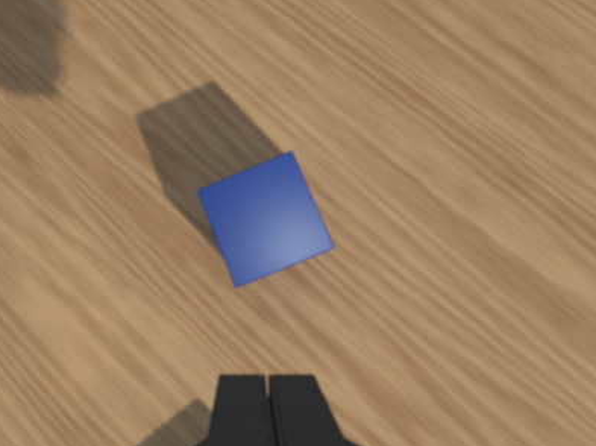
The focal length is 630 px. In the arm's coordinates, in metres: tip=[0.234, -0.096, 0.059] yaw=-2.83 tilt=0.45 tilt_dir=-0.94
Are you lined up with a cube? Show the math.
Cube: pixel (264, 219)
Spot straight below the gripper: (285, 346)
Offset right in the image ≈ -0.004 m
Offset up in the image ≈ 0.040 m
Image right, in the arm's axes = (cos(yaw), sin(yaw)) = (cos(-2.83), sin(-2.83)) = (-0.952, -0.307)
Image up, in the arm's axes = (-sin(yaw), cos(yaw)) = (0.307, -0.952)
Move = offset right * image right + offset up * image up = -0.004 * (-0.952, -0.307) + 0.040 * (0.307, -0.952) = (0.016, -0.037) m
New position = tip + move = (0.234, -0.096) + (0.016, -0.037) = (0.250, -0.133) m
Length of the move = sqrt(0.016^2 + (-0.037)^2) = 0.040 m
Lined up (within 0.02 m)? 0.040 >= 0.02, so no
